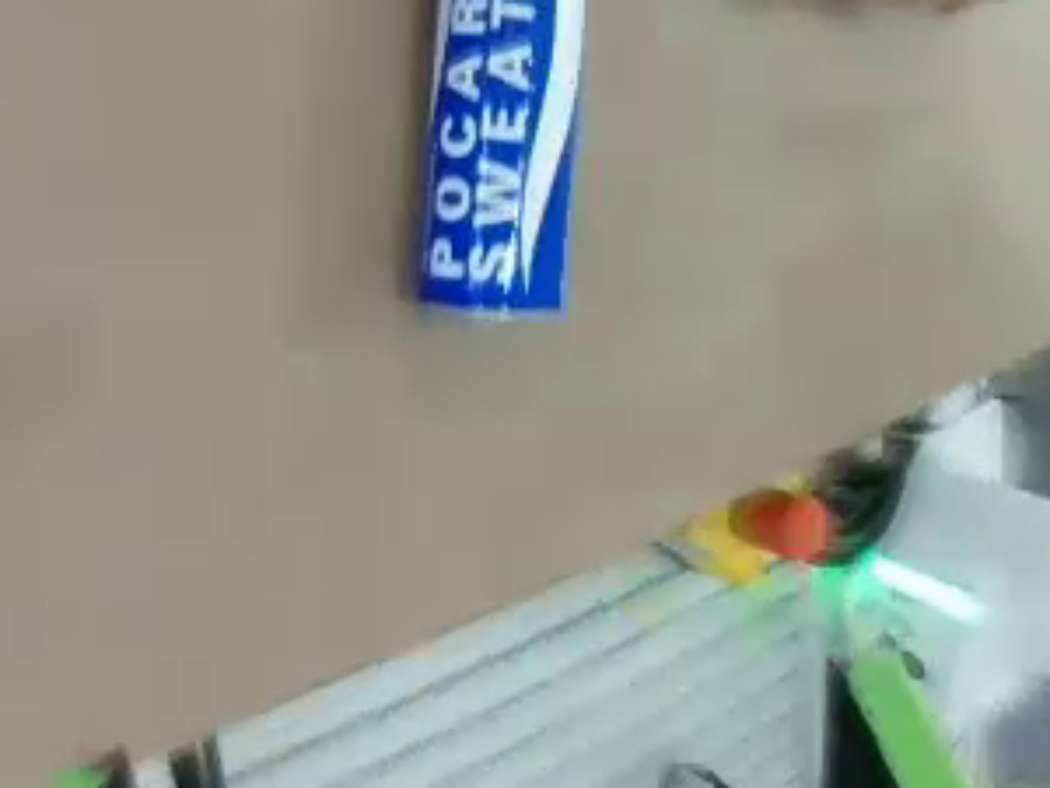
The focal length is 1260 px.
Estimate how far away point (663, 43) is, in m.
0.519
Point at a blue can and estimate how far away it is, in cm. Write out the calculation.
Position in the image: (509, 26)
Edge pixels: (428, 120), (575, 130)
Span in pixels = √((575 - 428)² + (130 - 120)²) = 147 px
Real span ≈ 5.1 cm
Distance from the camera = focal length × real span / span in pixels = 1260 × 5.1 / 147 = 43.7 cm
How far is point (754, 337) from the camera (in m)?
0.585
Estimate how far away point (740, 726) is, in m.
0.826
